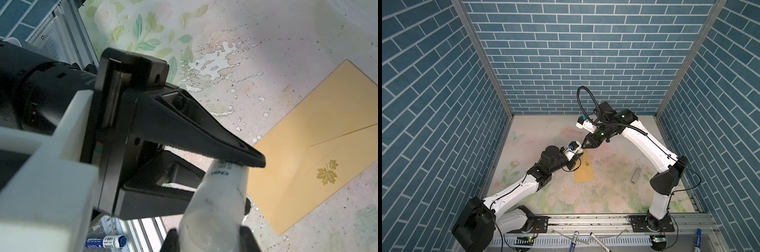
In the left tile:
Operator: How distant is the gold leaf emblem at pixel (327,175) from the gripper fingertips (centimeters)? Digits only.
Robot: 27.2
